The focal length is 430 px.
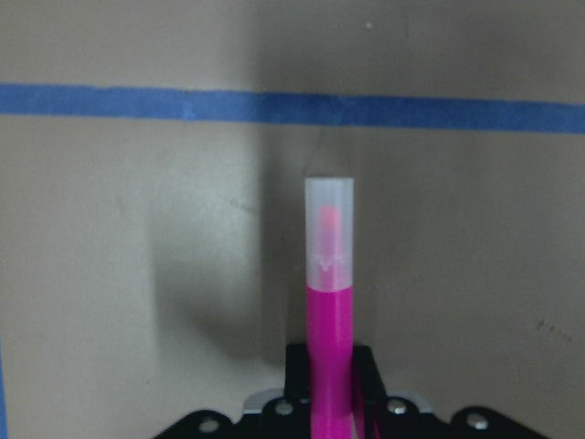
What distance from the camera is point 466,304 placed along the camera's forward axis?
0.16 metres

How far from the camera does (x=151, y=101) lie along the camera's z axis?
0.14 meters

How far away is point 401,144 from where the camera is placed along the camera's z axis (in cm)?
14.9

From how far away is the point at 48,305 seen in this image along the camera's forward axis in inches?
6.37

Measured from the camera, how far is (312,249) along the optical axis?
5.72 inches

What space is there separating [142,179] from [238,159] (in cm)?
3.5

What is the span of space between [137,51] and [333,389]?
131mm

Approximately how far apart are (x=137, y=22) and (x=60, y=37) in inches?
1.02

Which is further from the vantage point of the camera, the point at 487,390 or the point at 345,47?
the point at 487,390

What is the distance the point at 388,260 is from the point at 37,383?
147 millimetres

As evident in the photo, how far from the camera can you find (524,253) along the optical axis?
15.7 centimetres

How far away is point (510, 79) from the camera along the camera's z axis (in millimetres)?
144

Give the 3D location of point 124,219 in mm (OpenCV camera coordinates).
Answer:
(-63, 0, 154)

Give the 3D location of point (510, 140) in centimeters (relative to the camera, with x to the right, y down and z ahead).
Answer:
(7.4, -2.7, 14.9)

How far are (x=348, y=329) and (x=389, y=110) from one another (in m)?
0.08

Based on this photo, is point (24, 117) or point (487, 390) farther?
point (487, 390)

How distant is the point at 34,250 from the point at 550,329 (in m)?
0.20

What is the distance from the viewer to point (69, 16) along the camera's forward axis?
0.14 m

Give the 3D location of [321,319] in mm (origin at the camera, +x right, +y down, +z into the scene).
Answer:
(7, 34, 145)

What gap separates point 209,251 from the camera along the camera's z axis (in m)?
0.16
